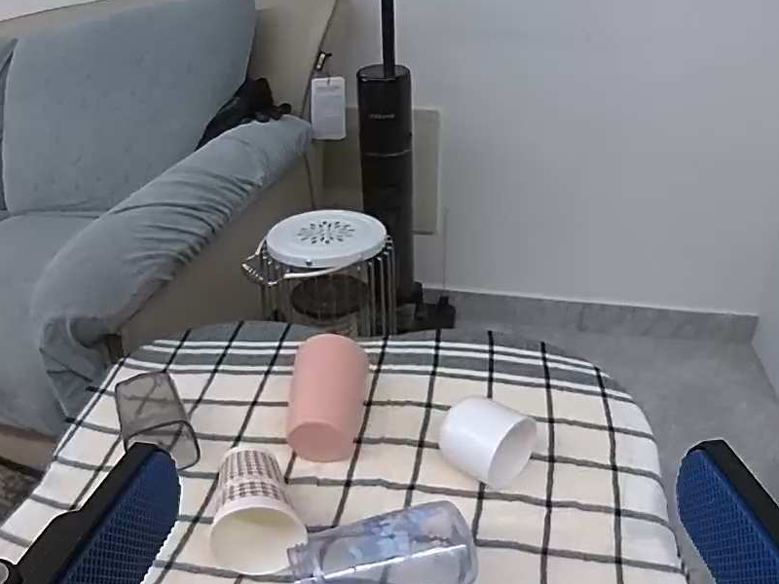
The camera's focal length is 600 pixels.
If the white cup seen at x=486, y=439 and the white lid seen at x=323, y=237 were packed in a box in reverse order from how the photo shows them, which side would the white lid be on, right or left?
right

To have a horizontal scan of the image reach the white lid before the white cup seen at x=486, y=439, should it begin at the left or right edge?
left

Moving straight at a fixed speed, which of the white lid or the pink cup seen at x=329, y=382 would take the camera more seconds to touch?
the white lid

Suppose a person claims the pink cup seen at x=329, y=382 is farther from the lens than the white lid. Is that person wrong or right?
wrong

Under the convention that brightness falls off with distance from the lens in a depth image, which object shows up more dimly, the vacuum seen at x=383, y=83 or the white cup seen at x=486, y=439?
the vacuum

